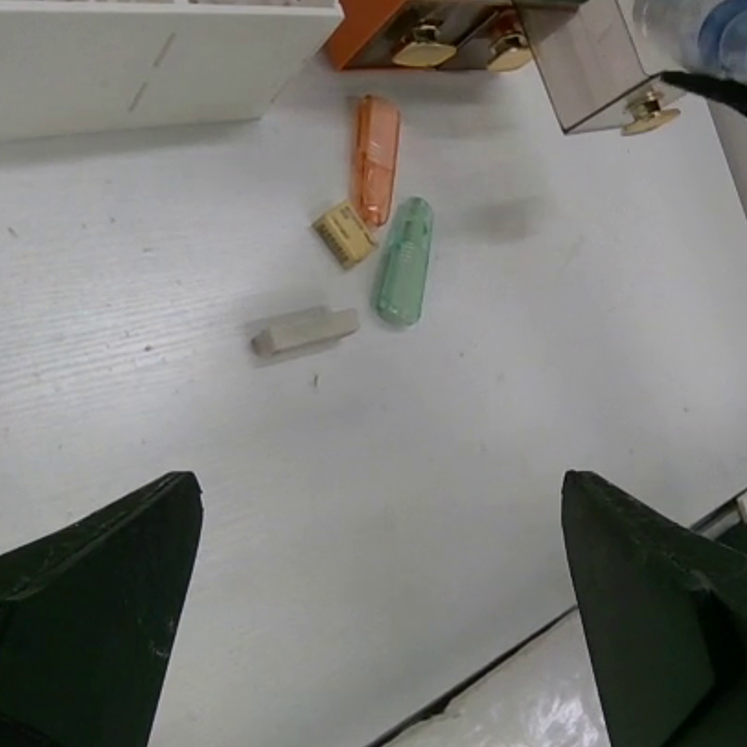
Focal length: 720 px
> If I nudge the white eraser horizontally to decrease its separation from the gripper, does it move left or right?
Right.
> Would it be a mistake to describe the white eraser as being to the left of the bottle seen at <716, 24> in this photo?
No.
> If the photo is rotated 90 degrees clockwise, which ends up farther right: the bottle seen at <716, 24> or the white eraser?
The bottle.
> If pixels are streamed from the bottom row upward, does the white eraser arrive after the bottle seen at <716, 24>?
No.
